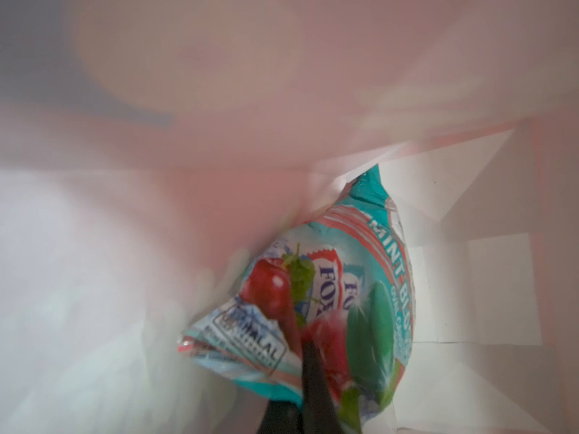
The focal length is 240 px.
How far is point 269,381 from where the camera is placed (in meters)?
0.08

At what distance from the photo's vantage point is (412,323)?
0.13 m

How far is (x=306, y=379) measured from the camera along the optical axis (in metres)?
0.07

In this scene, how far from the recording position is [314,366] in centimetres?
7.7

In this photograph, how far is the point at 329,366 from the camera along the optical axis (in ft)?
0.33

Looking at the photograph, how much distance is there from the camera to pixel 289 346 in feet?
0.28

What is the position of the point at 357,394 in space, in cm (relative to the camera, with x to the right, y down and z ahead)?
(2.8, 6.9, 10.0)

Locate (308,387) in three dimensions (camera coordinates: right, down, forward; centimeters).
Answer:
(0.6, 4.6, 7.0)

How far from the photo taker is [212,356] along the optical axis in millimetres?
89

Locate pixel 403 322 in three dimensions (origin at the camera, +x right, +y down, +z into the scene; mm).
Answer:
(58, 49, 120)

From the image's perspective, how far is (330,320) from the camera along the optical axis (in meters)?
0.11

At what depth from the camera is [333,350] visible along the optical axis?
0.341ft
